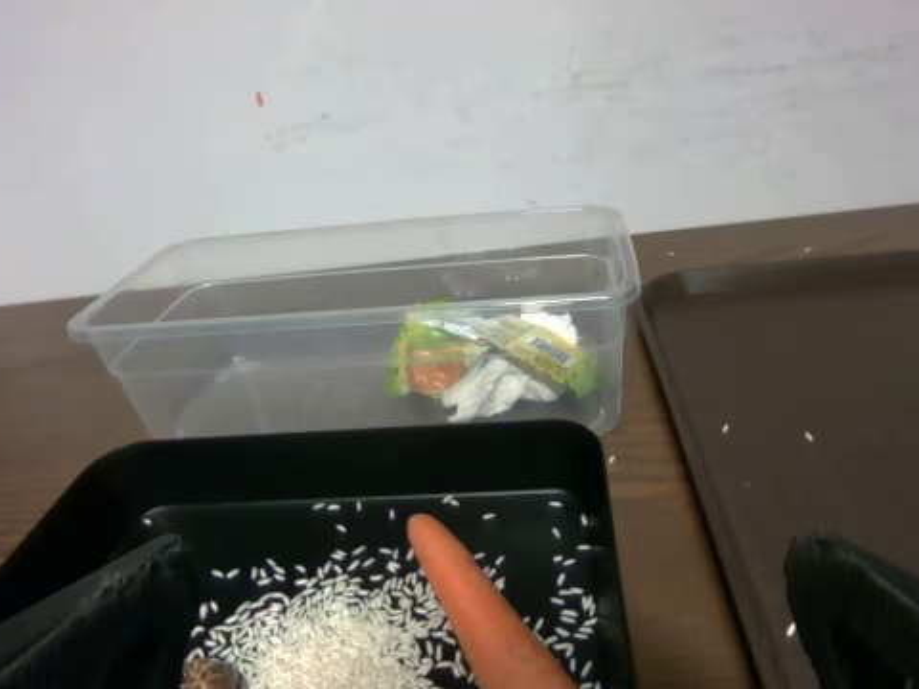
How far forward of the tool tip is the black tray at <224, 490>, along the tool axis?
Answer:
The black tray at <224, 490> is 20.4 centimetres ahead.
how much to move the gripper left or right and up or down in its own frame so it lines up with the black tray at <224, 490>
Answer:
The gripper should go 15.1 centimetres left and 15.4 centimetres down.
